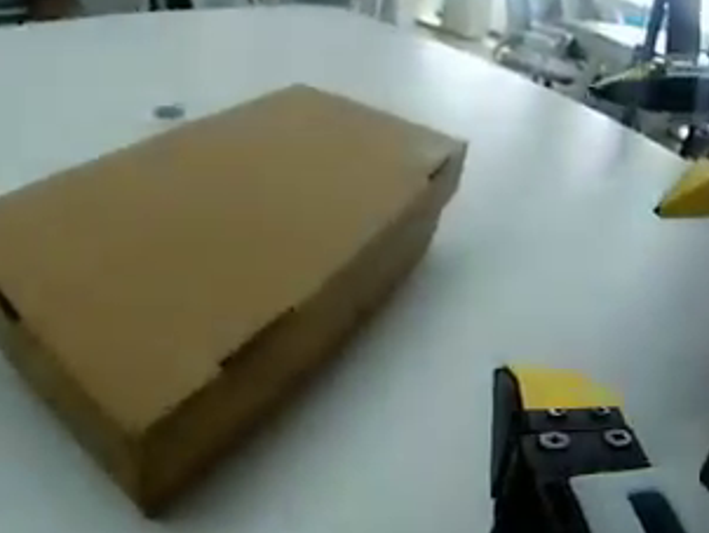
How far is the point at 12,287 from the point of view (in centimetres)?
16.1

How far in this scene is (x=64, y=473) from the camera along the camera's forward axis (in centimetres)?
19.5

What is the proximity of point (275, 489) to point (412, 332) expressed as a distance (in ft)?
0.46

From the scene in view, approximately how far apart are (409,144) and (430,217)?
5.1cm

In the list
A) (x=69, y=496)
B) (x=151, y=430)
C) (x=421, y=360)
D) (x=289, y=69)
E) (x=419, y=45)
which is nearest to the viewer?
(x=151, y=430)

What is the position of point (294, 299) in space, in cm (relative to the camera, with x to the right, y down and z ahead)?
(-2.3, 1.3, 19.5)

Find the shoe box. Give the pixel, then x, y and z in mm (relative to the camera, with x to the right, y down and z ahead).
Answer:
(207, 264), at (-61, 0, 201)

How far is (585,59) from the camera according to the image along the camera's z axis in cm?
271.7

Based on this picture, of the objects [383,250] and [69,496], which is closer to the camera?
[69,496]

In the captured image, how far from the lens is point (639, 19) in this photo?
3350 millimetres

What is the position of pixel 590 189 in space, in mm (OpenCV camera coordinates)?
(283, -74, 538)

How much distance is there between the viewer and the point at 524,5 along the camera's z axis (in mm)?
2819

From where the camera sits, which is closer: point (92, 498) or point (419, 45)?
point (92, 498)

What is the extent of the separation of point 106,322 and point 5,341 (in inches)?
2.79

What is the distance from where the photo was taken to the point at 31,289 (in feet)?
0.54

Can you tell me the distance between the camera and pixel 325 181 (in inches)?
10.64

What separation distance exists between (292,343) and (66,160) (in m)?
0.33

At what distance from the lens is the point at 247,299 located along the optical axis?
0.624 ft
